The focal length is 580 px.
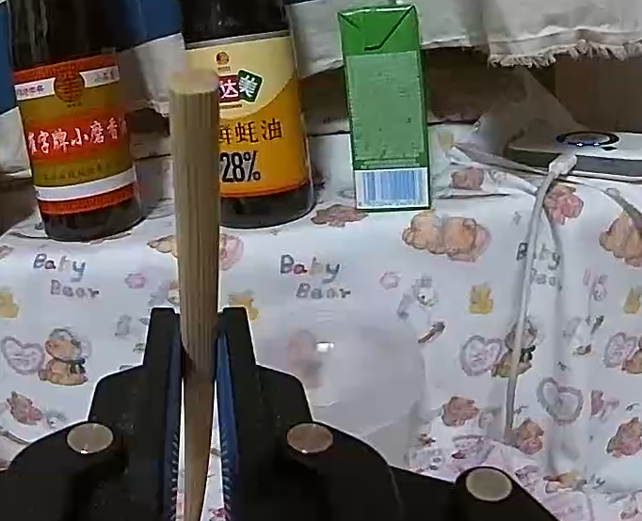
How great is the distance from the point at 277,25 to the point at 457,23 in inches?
4.76

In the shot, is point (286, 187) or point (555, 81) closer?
point (286, 187)

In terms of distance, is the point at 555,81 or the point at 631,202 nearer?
the point at 631,202

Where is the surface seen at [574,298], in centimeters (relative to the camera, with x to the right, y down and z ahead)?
(14.7, 2.6, 31.0)

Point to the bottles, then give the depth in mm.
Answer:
(66, 50), 278 mm

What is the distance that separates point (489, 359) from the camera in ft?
1.095

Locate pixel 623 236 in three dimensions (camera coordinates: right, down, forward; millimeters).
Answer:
(181, -8, 311)

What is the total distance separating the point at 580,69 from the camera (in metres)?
0.393

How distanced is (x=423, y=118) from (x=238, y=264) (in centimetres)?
12.2

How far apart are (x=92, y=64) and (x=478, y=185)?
0.765 ft

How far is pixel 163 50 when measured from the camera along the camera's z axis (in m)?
0.311

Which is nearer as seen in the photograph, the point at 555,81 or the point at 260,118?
the point at 260,118

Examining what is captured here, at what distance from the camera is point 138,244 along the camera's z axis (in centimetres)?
29.7

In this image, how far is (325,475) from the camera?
0.075 metres

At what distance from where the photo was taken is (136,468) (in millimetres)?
73

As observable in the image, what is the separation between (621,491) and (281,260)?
1.078 ft

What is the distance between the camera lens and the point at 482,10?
25.8cm

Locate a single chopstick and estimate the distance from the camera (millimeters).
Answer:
(195, 219), 90 millimeters

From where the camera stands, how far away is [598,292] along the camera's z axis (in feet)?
1.063
